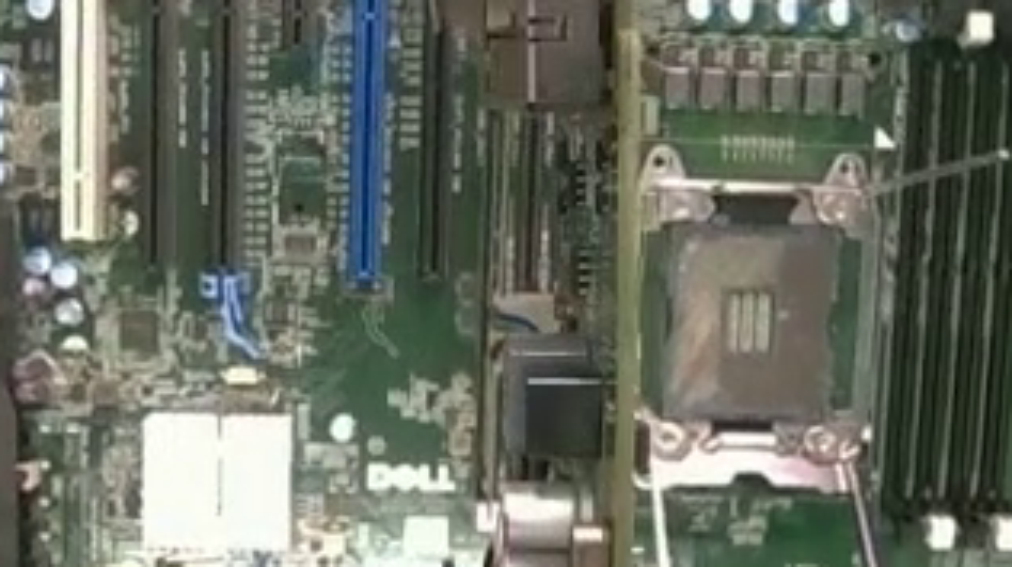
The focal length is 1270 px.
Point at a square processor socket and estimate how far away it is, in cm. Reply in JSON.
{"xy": [747, 357], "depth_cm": 37.8}
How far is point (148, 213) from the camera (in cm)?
36.4
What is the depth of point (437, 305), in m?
0.376
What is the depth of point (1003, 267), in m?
0.377
